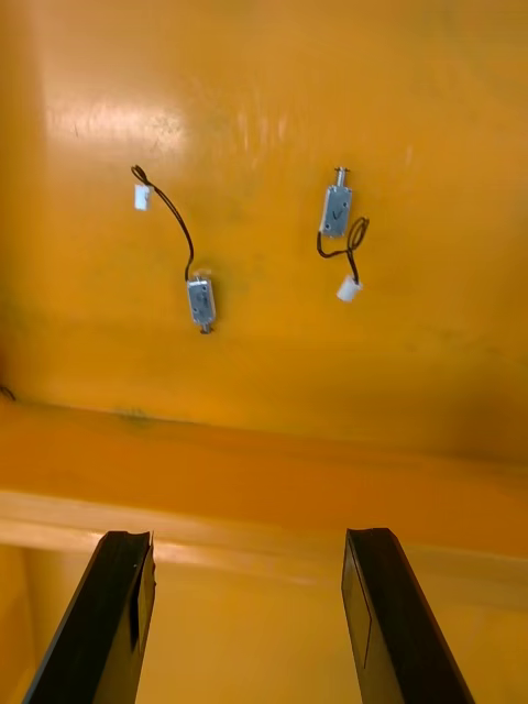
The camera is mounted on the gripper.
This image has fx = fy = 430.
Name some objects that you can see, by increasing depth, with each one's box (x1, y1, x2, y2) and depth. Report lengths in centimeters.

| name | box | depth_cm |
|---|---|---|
| small metal solenoid | [319, 167, 352, 238] | 18.6 |
| small metal solenoid | [187, 275, 216, 334] | 20.8 |

